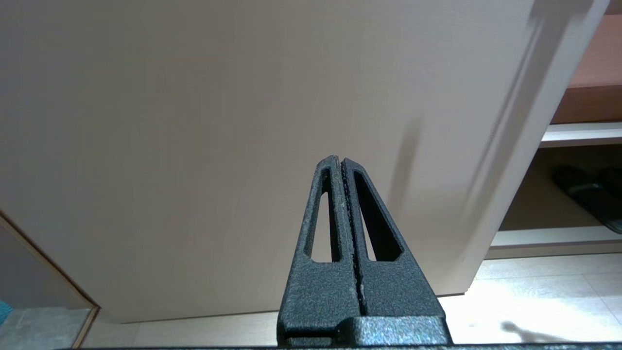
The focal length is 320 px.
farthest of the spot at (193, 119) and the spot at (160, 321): the spot at (160, 321)
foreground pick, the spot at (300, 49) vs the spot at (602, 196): the spot at (300, 49)
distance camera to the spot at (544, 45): 41.3 cm
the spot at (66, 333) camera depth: 80.0 cm
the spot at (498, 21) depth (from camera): 39.0 cm
